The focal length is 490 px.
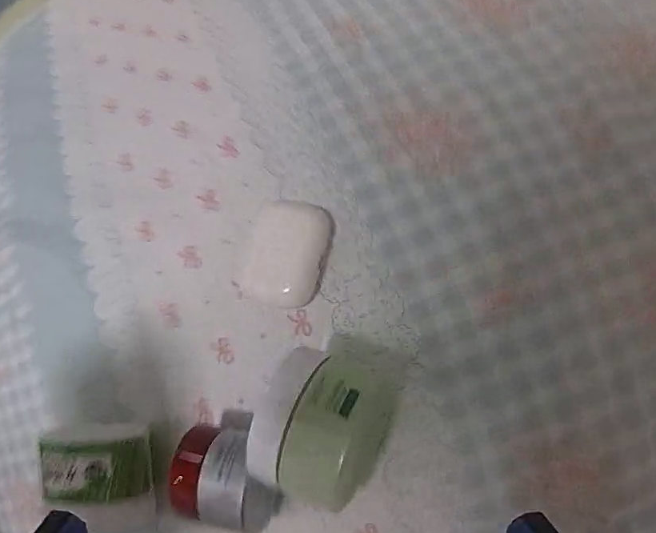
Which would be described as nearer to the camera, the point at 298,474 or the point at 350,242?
the point at 298,474

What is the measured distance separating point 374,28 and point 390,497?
25.6 cm

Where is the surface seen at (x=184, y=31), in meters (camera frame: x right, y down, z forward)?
(-0.094, -0.169, 0.310)

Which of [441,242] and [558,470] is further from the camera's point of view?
[441,242]

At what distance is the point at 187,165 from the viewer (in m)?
0.282

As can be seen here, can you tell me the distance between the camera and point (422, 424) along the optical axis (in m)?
0.214

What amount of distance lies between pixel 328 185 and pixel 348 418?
0.411 feet

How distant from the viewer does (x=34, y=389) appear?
277 mm

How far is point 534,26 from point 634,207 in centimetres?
11.8

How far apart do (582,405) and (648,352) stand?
4.3 cm

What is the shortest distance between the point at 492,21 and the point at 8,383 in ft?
1.262

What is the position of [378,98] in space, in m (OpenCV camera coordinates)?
(0.028, -0.093, 0.260)

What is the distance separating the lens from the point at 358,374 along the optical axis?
0.192 metres

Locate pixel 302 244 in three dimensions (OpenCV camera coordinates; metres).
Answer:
(-0.013, -0.011, 0.246)

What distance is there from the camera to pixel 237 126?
279mm

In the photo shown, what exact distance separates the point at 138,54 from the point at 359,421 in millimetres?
294

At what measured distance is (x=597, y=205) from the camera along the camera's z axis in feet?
0.714

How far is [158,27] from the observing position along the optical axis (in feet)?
1.047

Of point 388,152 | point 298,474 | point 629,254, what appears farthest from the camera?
point 388,152

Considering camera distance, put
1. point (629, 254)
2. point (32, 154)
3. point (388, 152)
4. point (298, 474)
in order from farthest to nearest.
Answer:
point (32, 154) → point (388, 152) → point (629, 254) → point (298, 474)

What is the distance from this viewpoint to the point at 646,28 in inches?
9.08

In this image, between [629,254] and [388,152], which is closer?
[629,254]

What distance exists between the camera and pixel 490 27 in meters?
0.254
